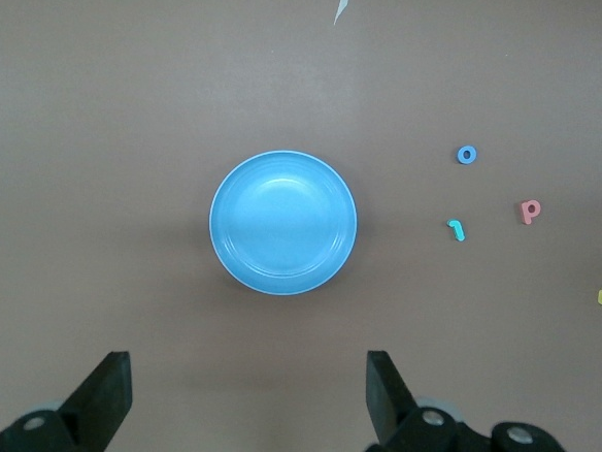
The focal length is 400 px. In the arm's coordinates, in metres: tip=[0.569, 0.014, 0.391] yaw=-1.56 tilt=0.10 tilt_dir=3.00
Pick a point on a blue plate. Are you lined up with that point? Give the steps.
Blue plate: at (282, 212)
Going straight down, the gripper lands at: (272, 202)
Error right in the image ≈ 0.014 m
Error up in the image ≈ -0.014 m
Image right, in the arm's axes = (cos(yaw), sin(yaw)) = (cos(-1.56), sin(-1.56)) = (0.011, -1.000)
Image up, in the arm's axes = (-sin(yaw), cos(yaw)) = (1.000, 0.011)
Move = error right · image right + error up · image up = 0.014 · (0.011, -1.000) + (-0.014) · (1.000, 0.011) = (-0.014, -0.014) m
Target = tip + move = (0.569, 0.014) + (-0.014, -0.014) = (0.555, 0.000) m
Distance to move = √((-0.014)² + (-0.014)²) = 0.01980 m
Lined up (within 0.02 m)? 0.01980 < 0.02, so yes
